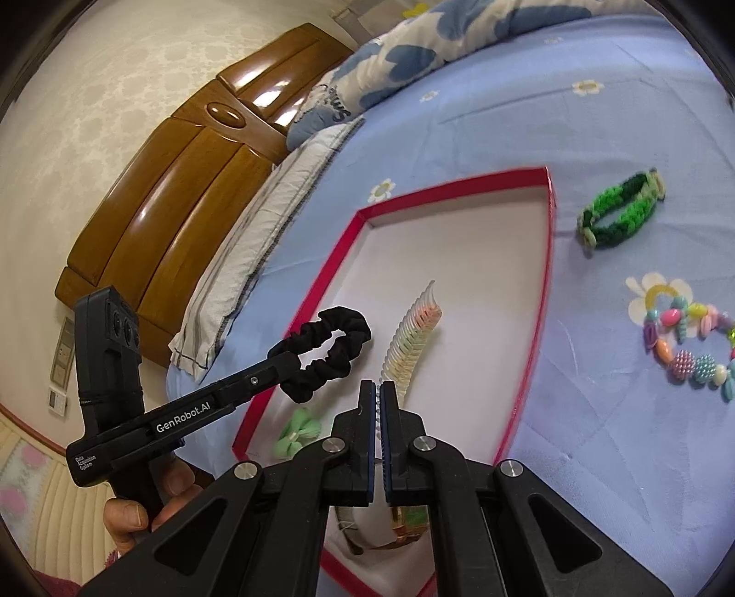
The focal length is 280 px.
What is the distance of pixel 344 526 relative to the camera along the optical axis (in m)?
0.135

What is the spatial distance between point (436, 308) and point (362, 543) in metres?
0.147

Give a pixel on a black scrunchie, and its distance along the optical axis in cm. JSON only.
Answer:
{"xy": [334, 352], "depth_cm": 19.4}

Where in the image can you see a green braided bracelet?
(620,214)

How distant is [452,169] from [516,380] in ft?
0.778

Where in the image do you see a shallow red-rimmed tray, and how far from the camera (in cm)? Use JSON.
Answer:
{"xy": [549, 239], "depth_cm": 13.0}

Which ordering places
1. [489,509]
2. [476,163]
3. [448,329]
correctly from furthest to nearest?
[476,163], [448,329], [489,509]

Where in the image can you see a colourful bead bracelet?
(689, 345)

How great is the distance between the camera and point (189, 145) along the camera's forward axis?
710mm

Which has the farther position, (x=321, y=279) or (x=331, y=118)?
(x=331, y=118)

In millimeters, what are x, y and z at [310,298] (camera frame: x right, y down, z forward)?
(-62, -17, 272)

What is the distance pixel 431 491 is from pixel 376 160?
1.529 ft

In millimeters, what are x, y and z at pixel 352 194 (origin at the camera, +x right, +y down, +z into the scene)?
(-32, -190, 411)

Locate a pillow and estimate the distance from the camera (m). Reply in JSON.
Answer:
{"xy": [257, 239], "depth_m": 0.539}

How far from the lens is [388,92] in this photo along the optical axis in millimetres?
610

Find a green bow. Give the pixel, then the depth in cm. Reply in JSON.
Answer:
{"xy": [296, 432], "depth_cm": 19.2}

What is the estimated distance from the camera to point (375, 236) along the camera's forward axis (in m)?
0.298

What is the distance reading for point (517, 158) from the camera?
8.30 inches

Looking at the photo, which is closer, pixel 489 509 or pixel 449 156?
pixel 489 509

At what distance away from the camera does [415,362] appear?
16.5 cm

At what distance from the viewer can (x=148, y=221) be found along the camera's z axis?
664 mm

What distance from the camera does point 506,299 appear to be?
0.161m

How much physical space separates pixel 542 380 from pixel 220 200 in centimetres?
100.8
